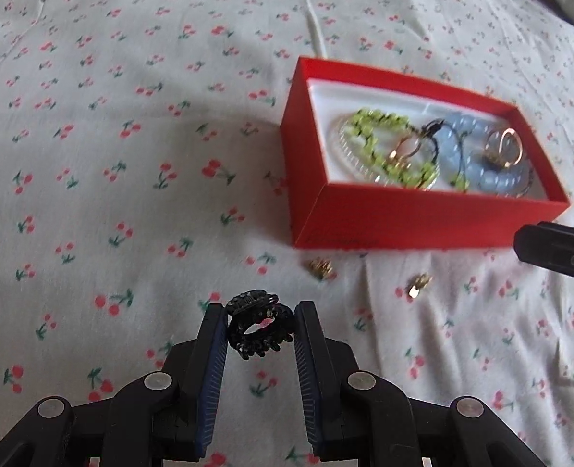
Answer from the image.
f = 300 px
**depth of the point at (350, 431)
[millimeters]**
About 68 millimeters

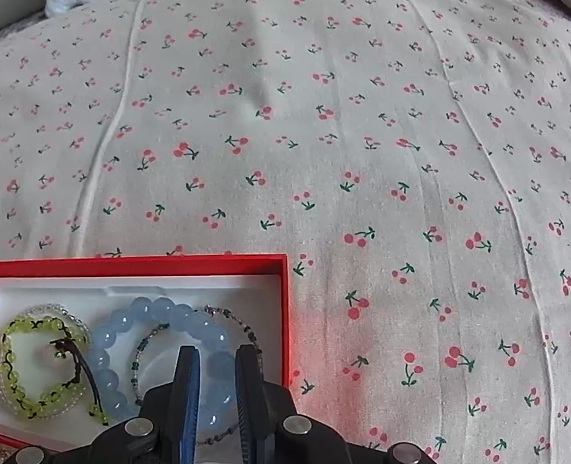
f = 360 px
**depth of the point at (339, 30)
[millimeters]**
About 301 millimeters

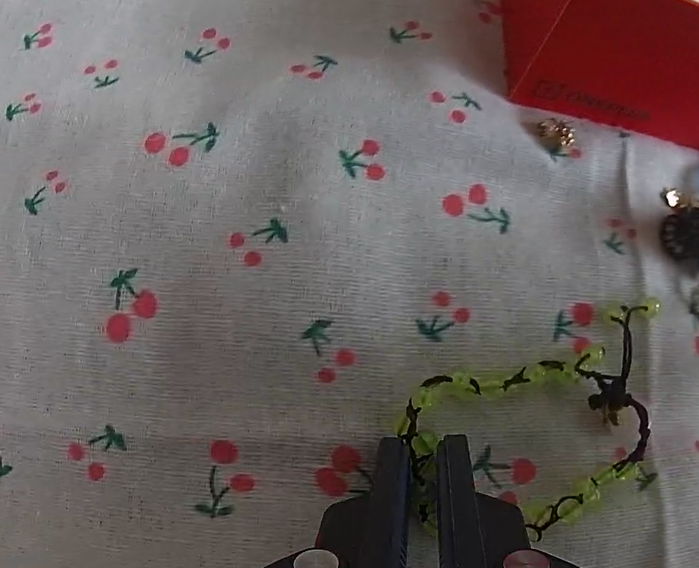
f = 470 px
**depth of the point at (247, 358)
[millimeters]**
About 126 millimeters

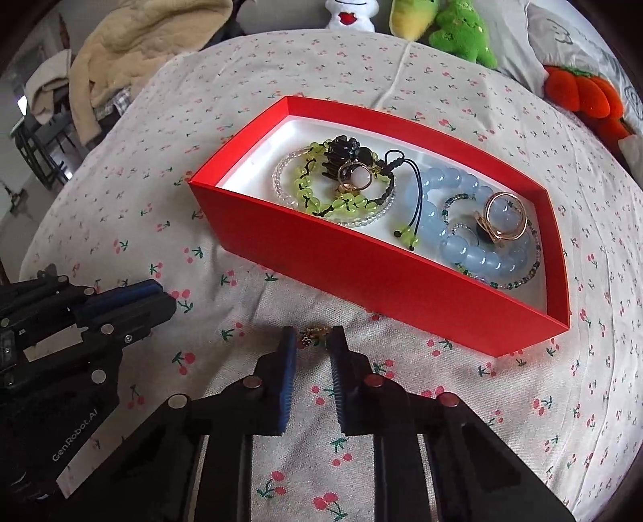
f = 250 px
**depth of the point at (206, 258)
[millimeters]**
About 139 millimeters

